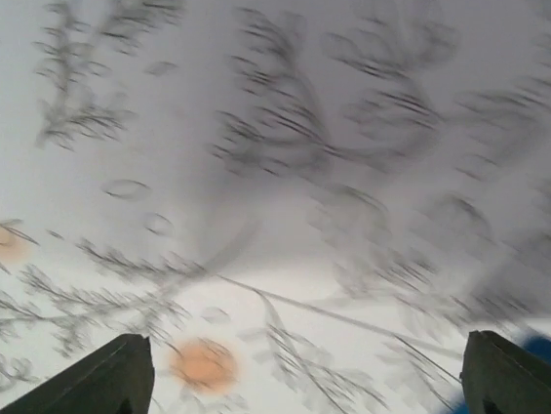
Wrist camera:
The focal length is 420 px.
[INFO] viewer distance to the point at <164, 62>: 8.7 centimetres
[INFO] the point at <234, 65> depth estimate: 8.5 centimetres
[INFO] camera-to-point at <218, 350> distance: 12.3 centimetres
